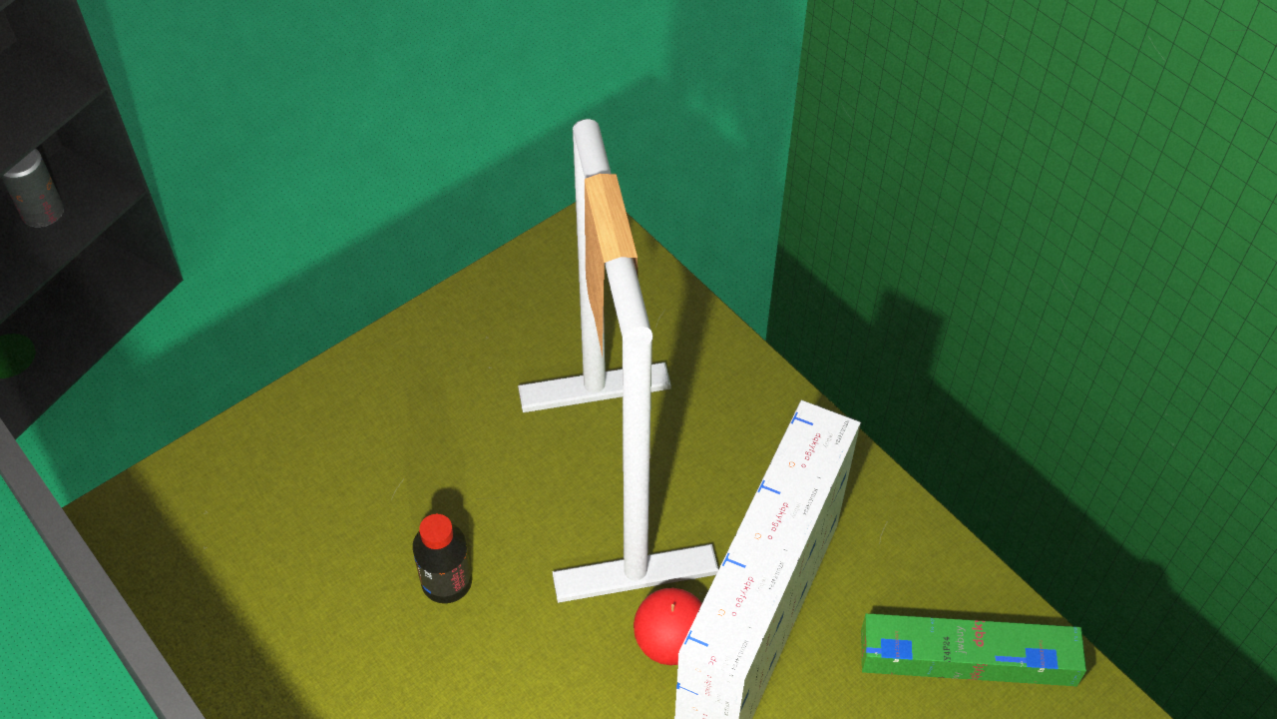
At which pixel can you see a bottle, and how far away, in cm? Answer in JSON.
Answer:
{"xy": [442, 559], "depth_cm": 138.9}

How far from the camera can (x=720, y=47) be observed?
2944 millimetres

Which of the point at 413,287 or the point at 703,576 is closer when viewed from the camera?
the point at 703,576

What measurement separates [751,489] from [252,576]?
50.5cm

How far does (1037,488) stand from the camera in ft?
6.523

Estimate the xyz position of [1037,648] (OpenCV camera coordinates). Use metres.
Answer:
(0.370, 0.268, 1.386)

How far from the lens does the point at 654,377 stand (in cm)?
159.5

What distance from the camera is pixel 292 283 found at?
2.588 meters

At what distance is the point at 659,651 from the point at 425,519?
9.79 inches

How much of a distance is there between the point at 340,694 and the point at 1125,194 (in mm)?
941

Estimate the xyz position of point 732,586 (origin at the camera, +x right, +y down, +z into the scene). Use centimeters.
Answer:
(7.9, 19.0, 125.0)

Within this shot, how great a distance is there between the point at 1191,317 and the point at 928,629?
1.544 ft

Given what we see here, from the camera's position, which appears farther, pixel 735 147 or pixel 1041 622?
pixel 735 147

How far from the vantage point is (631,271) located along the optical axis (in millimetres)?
1177

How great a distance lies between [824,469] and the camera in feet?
4.326

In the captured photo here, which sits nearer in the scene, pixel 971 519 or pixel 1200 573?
pixel 1200 573

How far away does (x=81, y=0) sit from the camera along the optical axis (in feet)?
9.894

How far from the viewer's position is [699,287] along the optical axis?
5.524 ft
